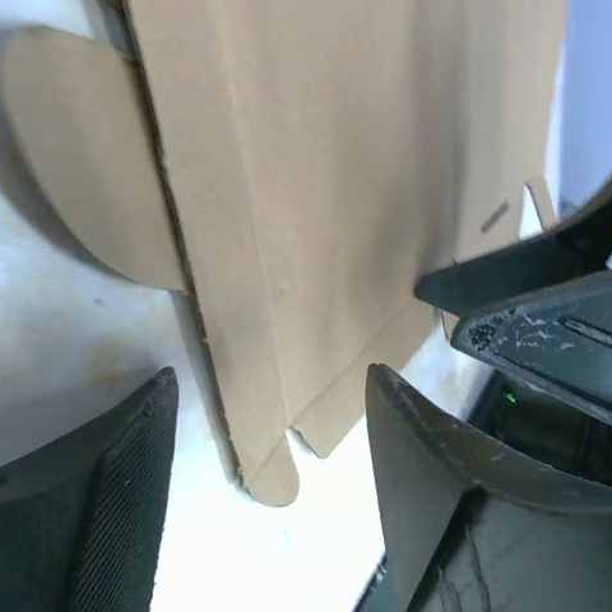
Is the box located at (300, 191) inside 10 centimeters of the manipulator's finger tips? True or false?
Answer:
true
